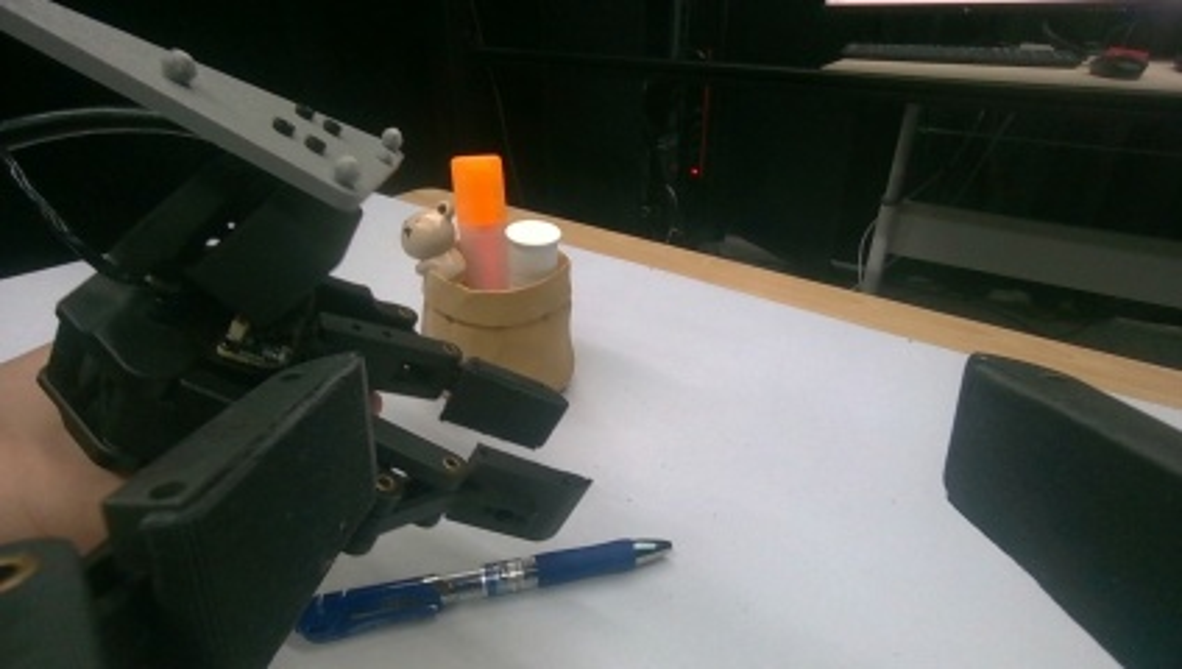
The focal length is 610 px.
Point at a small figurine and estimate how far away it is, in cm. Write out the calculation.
Pixel: (427, 229)
Opposite edges: (424, 211), (438, 274)
Span in pixels = √((438 − 424)² + (274 − 211)²) = 65 px
Actual span ≈ 3.1 cm
Distance = focal length × actual span / span in pixels = 610 × 3.1 / 65 = 29.1 cm
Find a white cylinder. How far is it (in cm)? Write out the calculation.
Pixel: (531, 235)
Opposite edges: (532, 221), (532, 282)
Span in pixels = 282 − 221 = 61 px
Actual span ≈ 3.0 cm
Distance = focal length × actual span / span in pixels = 610 × 3.0 / 61 = 30.0 cm
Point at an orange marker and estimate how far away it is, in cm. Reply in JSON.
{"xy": [478, 177], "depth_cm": 31.2}
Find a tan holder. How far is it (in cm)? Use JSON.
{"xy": [505, 327], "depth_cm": 29.0}
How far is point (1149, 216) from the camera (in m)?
1.584
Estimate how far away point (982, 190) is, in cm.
175.6
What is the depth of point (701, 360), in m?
0.375
